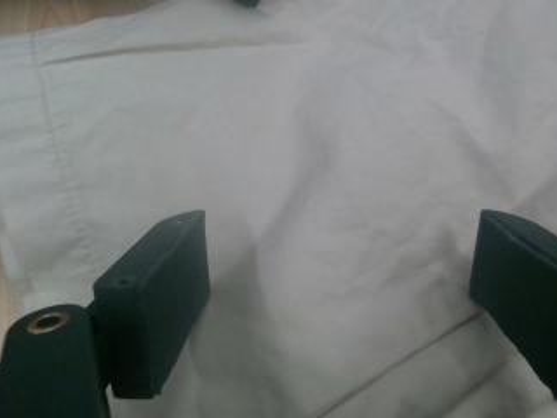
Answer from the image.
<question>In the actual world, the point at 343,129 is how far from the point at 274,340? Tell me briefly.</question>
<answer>2.4 inches</answer>
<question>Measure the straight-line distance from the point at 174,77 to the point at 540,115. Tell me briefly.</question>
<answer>Roughly 4.7 inches.</answer>
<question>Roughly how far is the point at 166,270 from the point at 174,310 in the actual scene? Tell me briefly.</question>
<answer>Roughly 0.3 inches.</answer>
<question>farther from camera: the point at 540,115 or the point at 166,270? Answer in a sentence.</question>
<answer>The point at 540,115 is further.</answer>
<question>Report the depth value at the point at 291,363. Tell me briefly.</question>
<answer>Roughly 3.2 inches from the viewpoint.</answer>
